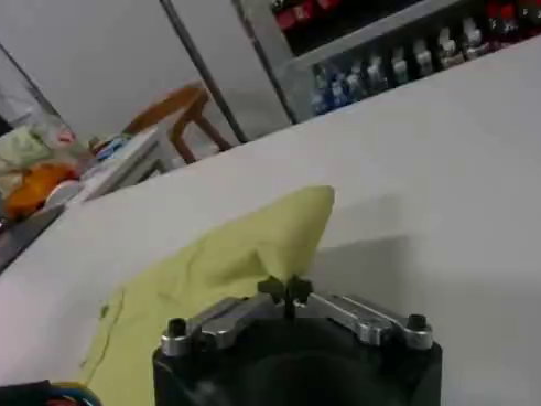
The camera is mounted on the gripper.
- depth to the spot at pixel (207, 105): 213 centimetres
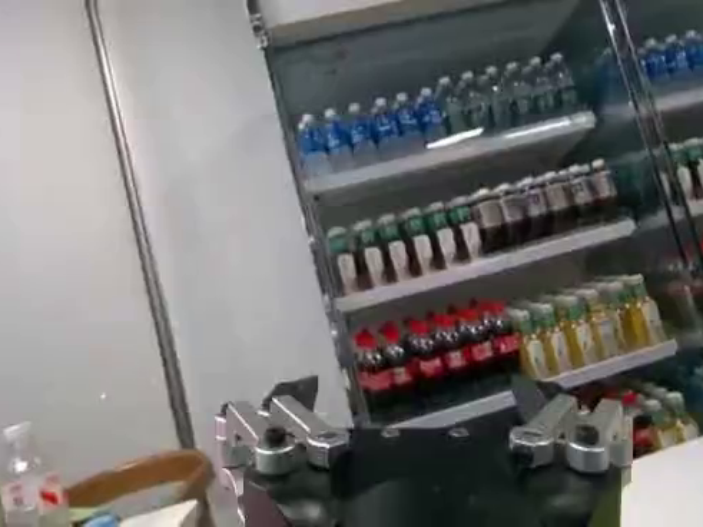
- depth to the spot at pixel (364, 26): 137 centimetres
